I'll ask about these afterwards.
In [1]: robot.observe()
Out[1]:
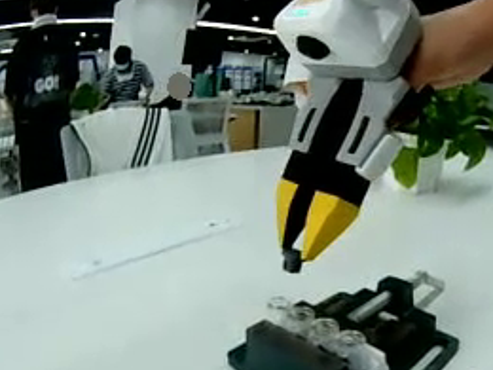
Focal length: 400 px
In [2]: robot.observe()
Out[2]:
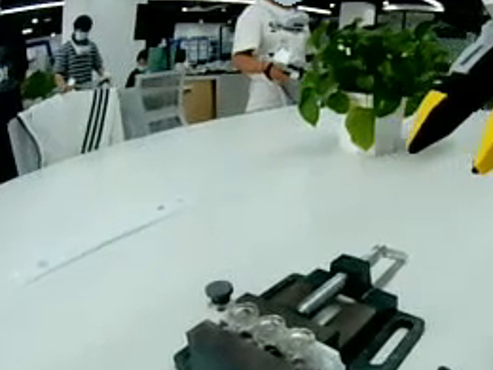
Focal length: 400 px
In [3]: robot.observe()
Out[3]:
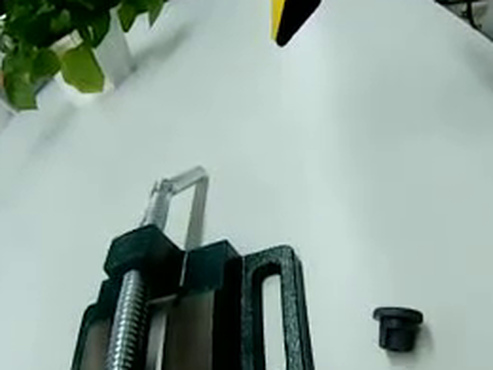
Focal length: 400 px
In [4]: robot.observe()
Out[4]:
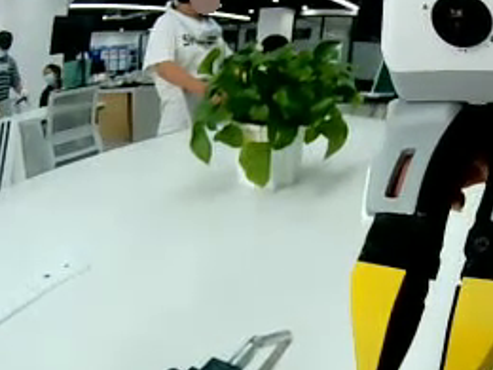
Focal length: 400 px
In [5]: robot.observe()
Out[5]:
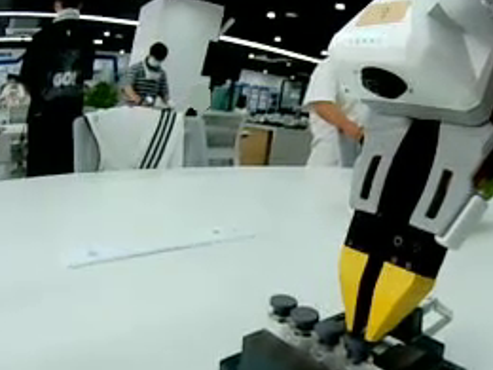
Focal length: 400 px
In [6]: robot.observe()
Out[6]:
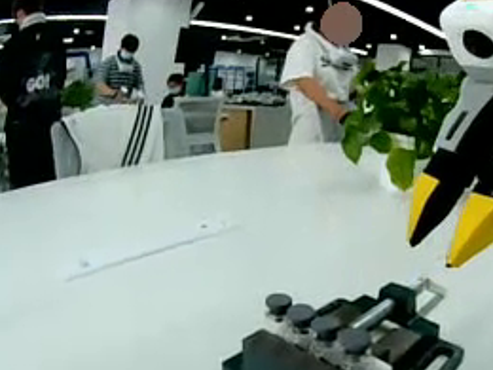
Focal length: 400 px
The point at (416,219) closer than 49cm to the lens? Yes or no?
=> Yes
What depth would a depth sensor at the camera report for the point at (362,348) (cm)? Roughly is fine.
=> Roughly 22cm from the viewpoint.
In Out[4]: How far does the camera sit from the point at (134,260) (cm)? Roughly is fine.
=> Estimated at 55cm.
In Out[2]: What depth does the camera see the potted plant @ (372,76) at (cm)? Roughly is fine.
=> 74cm.
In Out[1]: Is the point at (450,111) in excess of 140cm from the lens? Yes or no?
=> No
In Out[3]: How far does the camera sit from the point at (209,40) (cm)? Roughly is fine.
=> It's about 63cm away.
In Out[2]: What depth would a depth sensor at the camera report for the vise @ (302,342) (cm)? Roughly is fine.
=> Roughly 22cm from the viewpoint.
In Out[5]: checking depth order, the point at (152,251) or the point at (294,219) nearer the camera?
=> The point at (152,251) is in front.
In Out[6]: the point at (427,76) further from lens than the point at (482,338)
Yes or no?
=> Yes
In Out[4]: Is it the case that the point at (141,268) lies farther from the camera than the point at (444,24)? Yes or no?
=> Yes
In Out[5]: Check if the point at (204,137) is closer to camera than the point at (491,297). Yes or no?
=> No
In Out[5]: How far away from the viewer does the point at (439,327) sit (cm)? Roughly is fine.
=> 35cm, roughly.
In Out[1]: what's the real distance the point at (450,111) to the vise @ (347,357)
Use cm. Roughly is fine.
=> The distance is about 66cm.
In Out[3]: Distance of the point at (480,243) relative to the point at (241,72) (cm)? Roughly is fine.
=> Just about 34cm.
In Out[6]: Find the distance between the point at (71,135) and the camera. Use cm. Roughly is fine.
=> It's about 104cm away.
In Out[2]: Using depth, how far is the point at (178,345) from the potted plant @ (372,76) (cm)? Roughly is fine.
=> The distance is about 62cm.
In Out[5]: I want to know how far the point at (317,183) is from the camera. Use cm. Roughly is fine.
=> That's 115cm.
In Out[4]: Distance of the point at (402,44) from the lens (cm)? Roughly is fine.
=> I'd say 15cm.
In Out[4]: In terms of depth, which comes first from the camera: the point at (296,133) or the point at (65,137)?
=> The point at (296,133) is nearer.
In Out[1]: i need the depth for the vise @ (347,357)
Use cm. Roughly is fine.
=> Depth: 24cm.
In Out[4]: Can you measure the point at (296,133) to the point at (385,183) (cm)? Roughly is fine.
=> Around 61cm.
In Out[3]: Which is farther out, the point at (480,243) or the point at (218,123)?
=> The point at (218,123) is farther.
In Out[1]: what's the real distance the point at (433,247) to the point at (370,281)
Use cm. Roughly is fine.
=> The distance is about 16cm.
